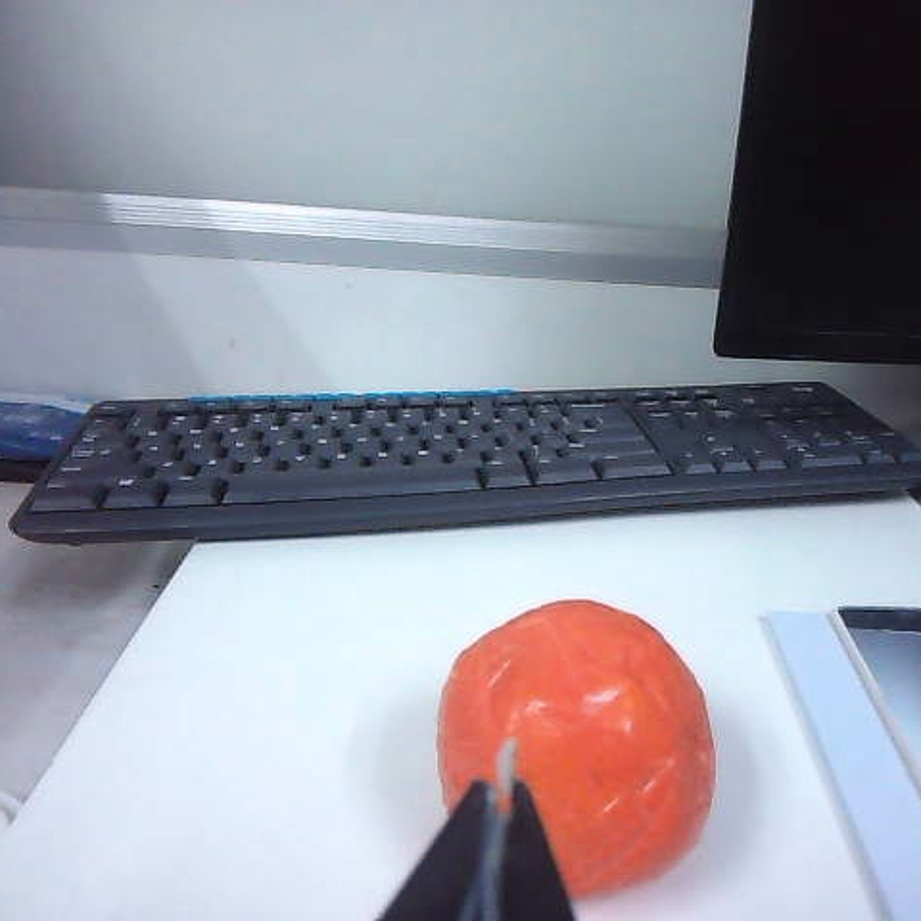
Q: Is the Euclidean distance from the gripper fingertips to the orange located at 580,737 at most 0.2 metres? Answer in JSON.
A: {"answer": true}
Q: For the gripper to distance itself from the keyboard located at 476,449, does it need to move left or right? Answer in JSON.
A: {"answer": "right"}
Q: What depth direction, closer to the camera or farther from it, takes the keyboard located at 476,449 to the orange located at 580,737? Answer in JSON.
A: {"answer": "closer"}
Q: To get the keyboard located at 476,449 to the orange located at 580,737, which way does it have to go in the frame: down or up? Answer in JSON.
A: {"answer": "down"}
